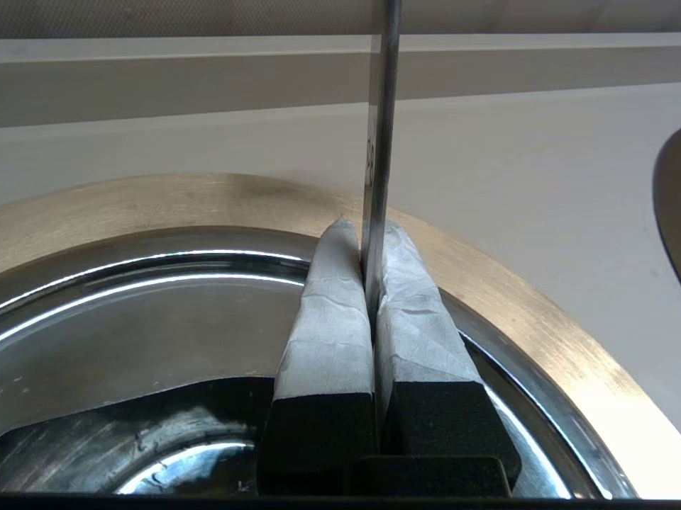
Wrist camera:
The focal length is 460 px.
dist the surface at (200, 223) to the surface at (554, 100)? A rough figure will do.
Looks like 25cm.
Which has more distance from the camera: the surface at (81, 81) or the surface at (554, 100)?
The farther one is the surface at (554, 100).
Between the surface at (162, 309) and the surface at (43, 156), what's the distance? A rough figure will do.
It's about 10cm.
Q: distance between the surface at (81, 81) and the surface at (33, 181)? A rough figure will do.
They're about 5cm apart.
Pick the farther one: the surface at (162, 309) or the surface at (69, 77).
The surface at (69, 77) is further.
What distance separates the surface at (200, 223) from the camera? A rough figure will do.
Approximately 18cm.
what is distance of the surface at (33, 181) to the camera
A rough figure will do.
Somewhere near 19cm.
